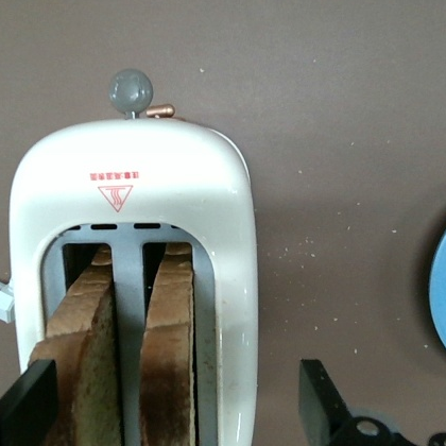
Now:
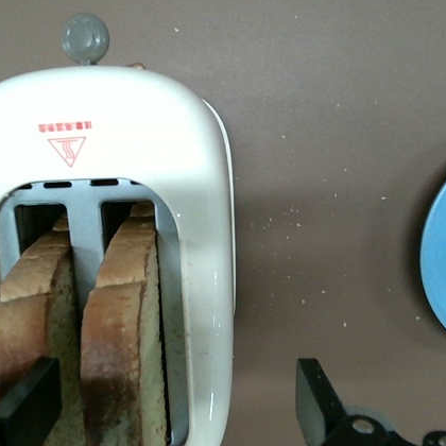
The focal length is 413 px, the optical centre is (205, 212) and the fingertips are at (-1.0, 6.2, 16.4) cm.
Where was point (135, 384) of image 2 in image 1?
[187, 419]
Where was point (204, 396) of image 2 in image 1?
[232, 423]
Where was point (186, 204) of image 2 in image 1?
[221, 248]
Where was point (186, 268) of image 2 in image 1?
[220, 305]
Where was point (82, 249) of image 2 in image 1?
[123, 285]
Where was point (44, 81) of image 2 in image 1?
[94, 133]
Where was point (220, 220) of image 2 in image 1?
[250, 262]
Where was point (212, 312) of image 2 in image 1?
[242, 346]
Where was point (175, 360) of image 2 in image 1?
[206, 389]
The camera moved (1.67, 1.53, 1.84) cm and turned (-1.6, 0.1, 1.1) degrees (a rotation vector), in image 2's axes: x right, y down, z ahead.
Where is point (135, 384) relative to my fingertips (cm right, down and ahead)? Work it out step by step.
Match in image 1: (187, 419)
Lens distortion: small
Corrected for the turn = (187, 419) rotated by (1.6, -0.1, -1.1) degrees = (190, 405)
Shift in x = 190 - 135 = 55 px
Pixels from centre = 190 - 205 = -15 px
Depth = (focal length * move right - pixels from centre * move ahead) / shift = (413 * 1.67 - (-15) * 1.84) / 55 = (689.71 - (-27.6)) / 55 = 717.31 / 55 = 13.0 cm
Right of the camera = (x - centre x) * depth / focal length = (135 - 205) * 13.0 / 413 = -2.2 cm
Down from the camera = (y - centre y) * depth / focal length = (384 - 212) * 13.0 / 413 = 5.4 cm
From the fingertips = (right, down, depth) - fingertips = (-2.2, 5.4, 13.0) - (-1.0, 6.2, 16.4) = (-1.2, -0.8, -3.4) cm
Between the fingers? maybe
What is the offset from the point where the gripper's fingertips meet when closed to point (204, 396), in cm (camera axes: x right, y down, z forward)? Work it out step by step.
Match in image 1: (232, 423)
Lens distortion: small
Corrected for the turn = (232, 423) rotated by (1.6, -0.1, -1.1) degrees = (235, 408)
Shift in x = 235 - 204 = 31 px
Pixels from centre = 235 - 205 = 30 px
Depth = (focal length * move right - pixels from centre * move ahead) / shift = (413 * 1.67 - 30 * 1.84) / 31 = (689.71 - 55.2) / 31 = 634.51 / 31 = 20.5 cm
Right of the camera = (x - centre x) * depth / focal length = (204 - 205) * 20.5 / 413 = 0.0 cm
Down from the camera = (y - centre y) * depth / focal length = (396 - 212) * 20.5 / 413 = 9.1 cm
From the fingertips = (right, down, depth) - fingertips = (0.0, 9.1, 20.5) - (-1.0, 6.2, 16.4) = (1.0, 2.9, 4.1) cm
Between the fingers? no
